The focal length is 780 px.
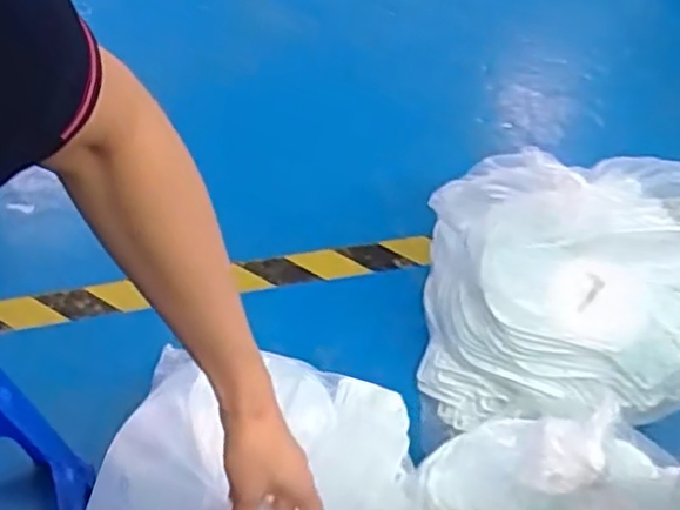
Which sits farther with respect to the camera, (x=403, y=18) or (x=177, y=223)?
(x=403, y=18)

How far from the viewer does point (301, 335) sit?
116.0 centimetres

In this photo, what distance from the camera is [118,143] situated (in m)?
0.398

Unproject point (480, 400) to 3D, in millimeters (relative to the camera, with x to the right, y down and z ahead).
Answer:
(185, 192, 1048)

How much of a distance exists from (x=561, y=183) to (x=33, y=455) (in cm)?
72.8

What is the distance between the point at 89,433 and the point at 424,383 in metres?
0.450

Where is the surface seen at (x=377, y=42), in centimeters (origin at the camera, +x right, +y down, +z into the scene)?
(8.0, -46.0, 172.0)

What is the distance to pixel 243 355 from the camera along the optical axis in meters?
0.488

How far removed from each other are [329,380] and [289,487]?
386mm

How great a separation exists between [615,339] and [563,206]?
16.7 centimetres

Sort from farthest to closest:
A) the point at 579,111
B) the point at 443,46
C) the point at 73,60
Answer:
the point at 443,46
the point at 579,111
the point at 73,60

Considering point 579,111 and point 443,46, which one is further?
point 443,46

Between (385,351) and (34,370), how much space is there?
1.603 feet

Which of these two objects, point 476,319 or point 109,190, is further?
point 476,319

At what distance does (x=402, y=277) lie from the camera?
1196mm

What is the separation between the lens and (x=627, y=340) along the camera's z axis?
947 millimetres

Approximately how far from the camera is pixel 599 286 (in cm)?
93.5

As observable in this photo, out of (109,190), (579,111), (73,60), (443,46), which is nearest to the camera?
(73,60)

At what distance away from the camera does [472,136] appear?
1469mm

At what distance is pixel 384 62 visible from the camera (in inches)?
67.93

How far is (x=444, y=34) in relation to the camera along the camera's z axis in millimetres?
1636

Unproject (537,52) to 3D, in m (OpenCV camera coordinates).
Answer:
(0.390, -0.403, 1.603)

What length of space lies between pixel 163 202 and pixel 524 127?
1089 mm
